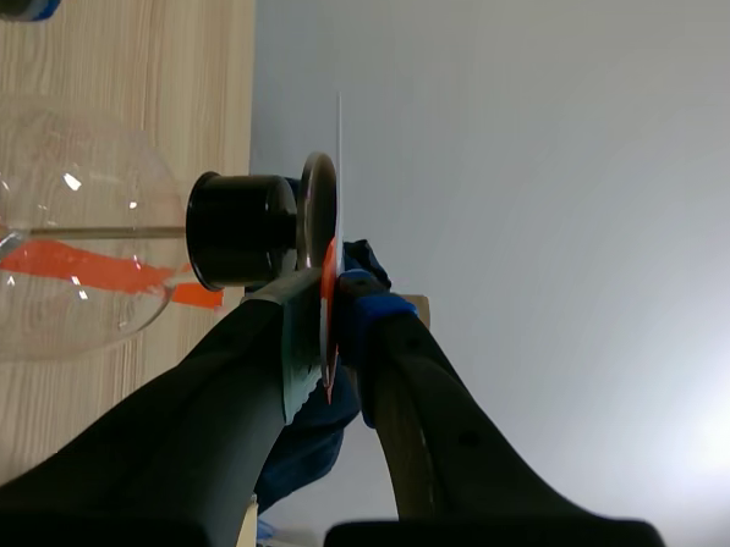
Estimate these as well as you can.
Could you estimate how far the metal cap located at x=318, y=209 is from the camera?
a: 76mm b: 41mm c: 22mm d: 140mm

d: 140mm

Looking at this photo, what's the depth of the spot at pixel x=162, y=149?
a: 198mm b: 352mm c: 111mm

b: 352mm

Give the 3D distance separating the spot at pixel x=357, y=11 and the metal cap located at x=318, y=209.
a: 764mm b: 1434mm

a: 764mm

The spot at pixel x=16, y=66 or the spot at pixel x=681, y=448, farther from camera?
a: the spot at pixel x=681, y=448 b: the spot at pixel x=16, y=66

a: the spot at pixel x=681, y=448

